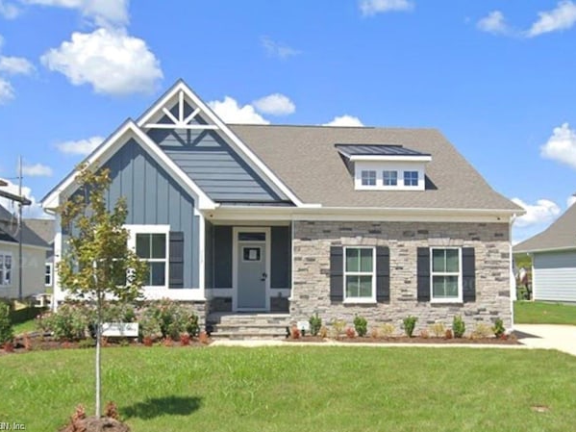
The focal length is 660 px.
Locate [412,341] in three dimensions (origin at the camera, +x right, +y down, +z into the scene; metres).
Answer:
(3.01, 3.03, 16.01)

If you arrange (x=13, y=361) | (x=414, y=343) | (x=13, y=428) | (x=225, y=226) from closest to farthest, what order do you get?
(x=13, y=428), (x=13, y=361), (x=414, y=343), (x=225, y=226)

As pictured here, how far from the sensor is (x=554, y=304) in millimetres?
29542

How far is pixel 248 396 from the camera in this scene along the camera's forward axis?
9359 mm

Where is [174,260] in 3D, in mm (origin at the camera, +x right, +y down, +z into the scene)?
(-2765, 1078, 16145)

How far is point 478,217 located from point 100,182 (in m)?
11.6

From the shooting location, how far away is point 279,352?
42.2 feet

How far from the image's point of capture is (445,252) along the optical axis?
17.3 m

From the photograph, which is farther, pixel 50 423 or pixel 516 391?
pixel 516 391

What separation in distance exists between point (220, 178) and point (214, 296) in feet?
11.1

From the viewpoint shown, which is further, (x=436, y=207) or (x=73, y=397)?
(x=436, y=207)

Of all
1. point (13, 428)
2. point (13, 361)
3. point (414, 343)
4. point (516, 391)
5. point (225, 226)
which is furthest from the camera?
point (225, 226)

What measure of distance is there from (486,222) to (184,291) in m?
8.02

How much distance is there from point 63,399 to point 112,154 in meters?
8.16

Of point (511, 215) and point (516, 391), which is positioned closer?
point (516, 391)

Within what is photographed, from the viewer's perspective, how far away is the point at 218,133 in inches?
699

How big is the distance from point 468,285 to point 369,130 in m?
7.25

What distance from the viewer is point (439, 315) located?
17.1 metres

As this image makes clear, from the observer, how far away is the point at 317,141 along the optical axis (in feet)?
70.0

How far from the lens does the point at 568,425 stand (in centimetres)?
833

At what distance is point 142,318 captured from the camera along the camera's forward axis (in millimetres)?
15567

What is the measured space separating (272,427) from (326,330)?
28.1 feet

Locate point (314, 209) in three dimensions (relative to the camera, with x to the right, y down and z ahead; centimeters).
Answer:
(69, -17, 1682)
